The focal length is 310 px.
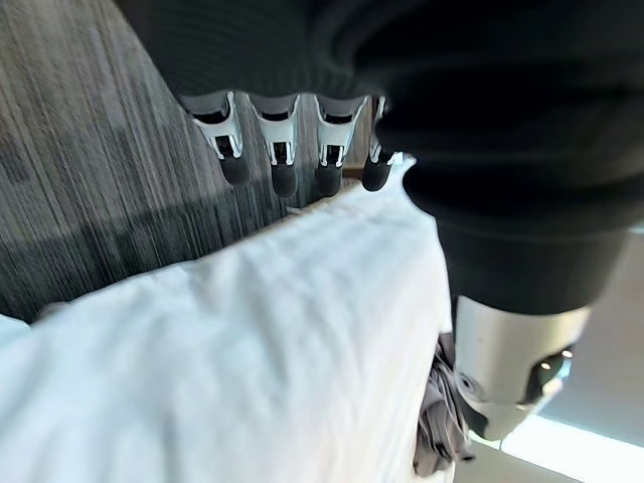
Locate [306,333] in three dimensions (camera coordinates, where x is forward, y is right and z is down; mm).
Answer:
(305, -22, 72)

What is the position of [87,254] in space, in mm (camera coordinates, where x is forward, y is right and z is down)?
(563, -431, -10)

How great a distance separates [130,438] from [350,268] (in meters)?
0.264

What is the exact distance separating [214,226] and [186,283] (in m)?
0.474

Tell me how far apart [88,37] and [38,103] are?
5.51 inches

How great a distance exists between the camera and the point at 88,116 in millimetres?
536

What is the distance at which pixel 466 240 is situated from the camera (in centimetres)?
6.4

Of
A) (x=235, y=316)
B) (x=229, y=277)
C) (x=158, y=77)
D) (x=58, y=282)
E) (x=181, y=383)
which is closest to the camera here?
(x=181, y=383)

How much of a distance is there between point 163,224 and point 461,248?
2.341 feet

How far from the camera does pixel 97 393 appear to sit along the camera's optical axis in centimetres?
21.9

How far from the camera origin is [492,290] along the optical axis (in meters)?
0.068

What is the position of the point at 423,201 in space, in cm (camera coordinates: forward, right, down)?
(6.6, 2.0, -1.2)

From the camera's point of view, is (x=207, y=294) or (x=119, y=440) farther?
(x=207, y=294)

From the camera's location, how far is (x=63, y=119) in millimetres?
510

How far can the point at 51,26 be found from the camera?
0.478 meters

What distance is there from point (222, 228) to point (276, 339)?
56.3 cm

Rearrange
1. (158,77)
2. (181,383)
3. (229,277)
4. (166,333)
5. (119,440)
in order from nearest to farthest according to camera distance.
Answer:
1. (119,440)
2. (181,383)
3. (166,333)
4. (229,277)
5. (158,77)

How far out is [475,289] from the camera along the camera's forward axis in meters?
0.070

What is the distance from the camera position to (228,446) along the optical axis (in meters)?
0.215

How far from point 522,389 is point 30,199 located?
26.44 inches

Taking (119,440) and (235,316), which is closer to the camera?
(119,440)

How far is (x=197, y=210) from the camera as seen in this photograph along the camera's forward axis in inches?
28.66

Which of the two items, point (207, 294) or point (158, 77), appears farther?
point (158, 77)
